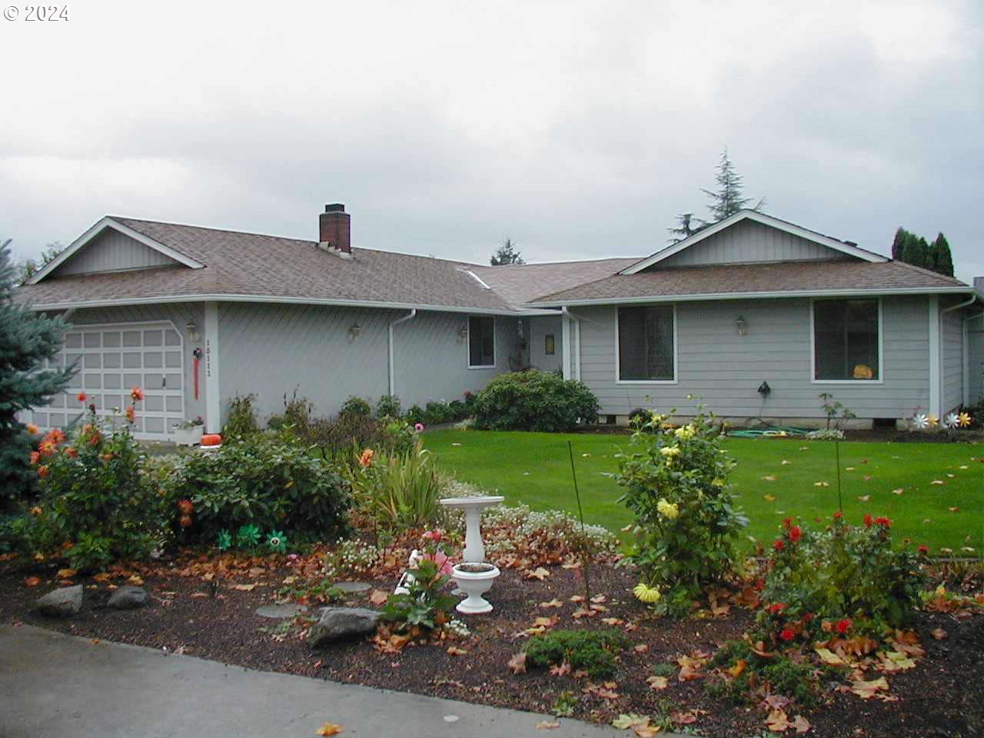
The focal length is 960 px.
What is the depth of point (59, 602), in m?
6.508
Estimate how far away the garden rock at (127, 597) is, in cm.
663.3
